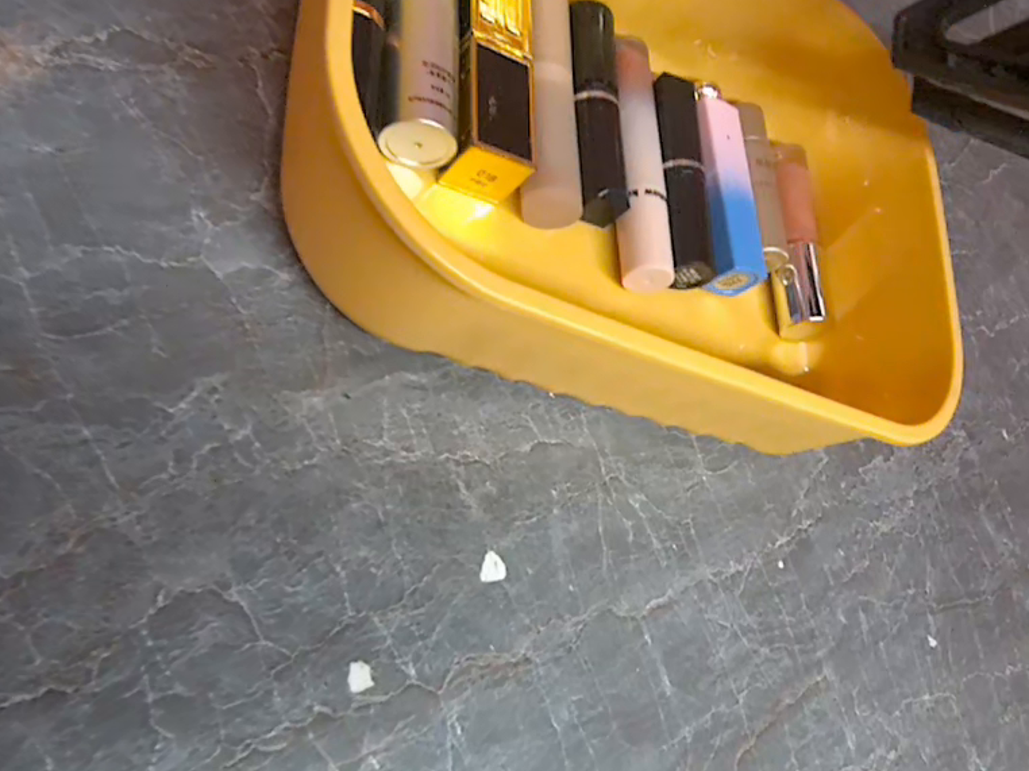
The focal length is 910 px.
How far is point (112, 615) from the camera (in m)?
0.201
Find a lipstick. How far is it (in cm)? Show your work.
Position in the image: (642, 150)
Endpoints: (622, 38), (649, 291)
Apparent size = sqrt((649 - 622)^2 + (291 - 38)^2) = 254 px
True size: about 9.5 cm
Distance = focal length * true size / apparent size = 910 * 9.5 / 254 = 34.0 cm
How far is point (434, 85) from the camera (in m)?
0.265
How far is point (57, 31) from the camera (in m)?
0.228
